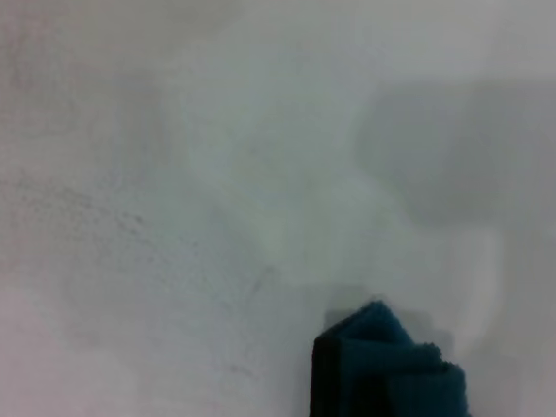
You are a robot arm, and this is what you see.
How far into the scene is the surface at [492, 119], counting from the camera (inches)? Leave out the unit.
8.8
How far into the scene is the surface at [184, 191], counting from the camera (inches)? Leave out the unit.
8.1
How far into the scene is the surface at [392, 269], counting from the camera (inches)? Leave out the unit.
8.2
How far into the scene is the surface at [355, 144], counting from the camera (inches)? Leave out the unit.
8.5
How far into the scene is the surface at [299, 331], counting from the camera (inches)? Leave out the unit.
7.9
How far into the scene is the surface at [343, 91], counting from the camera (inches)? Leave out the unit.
8.7
